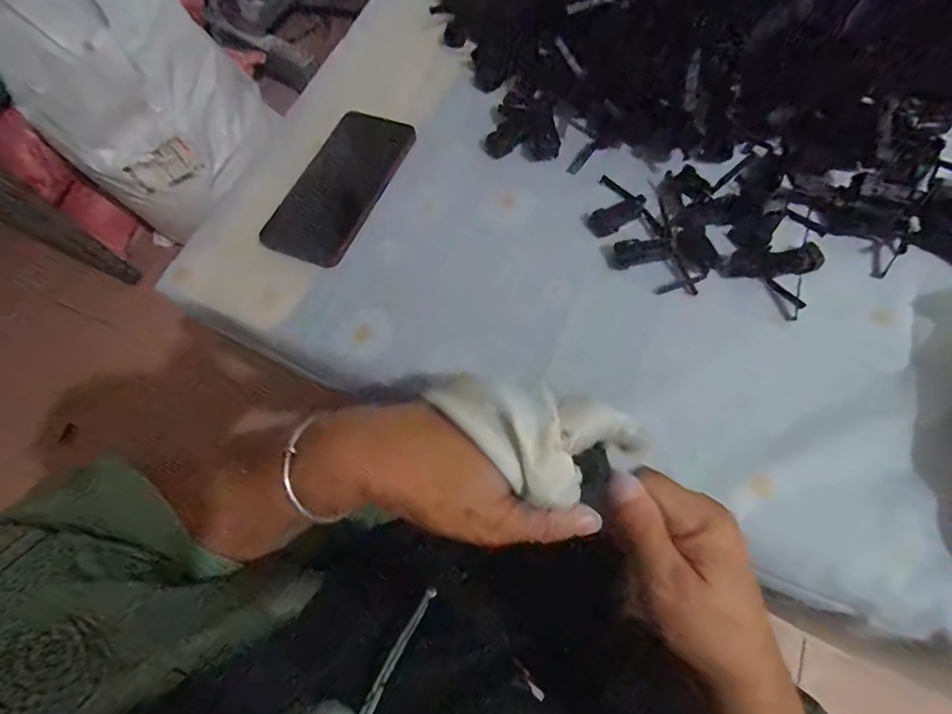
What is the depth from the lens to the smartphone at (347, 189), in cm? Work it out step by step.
Edge pixels: (381, 117), (293, 257)
Real size across the line of sight ~ 14.9 cm
Apparent size = sqrt((381 - 293)**2 + (257 - 117)**2) = 165 px
Focal length ~ 470 px
Depth = focal length * real size / apparent size = 470 * 14.9 / 165 = 42.4 cm
